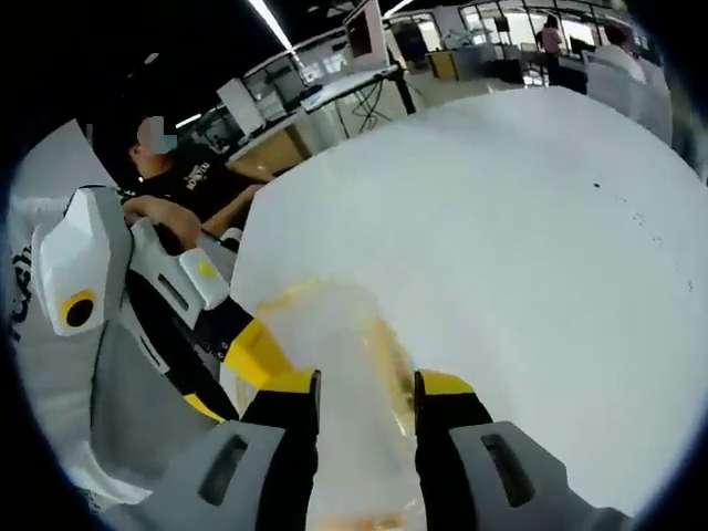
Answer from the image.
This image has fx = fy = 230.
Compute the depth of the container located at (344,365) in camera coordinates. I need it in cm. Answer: Roughly 20.0 centimeters from the viewpoint.
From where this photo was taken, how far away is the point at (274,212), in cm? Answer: It's 44.9 centimeters away.
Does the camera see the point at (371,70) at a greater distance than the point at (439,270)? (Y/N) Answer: Y.
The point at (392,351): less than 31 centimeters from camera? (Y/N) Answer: Y.
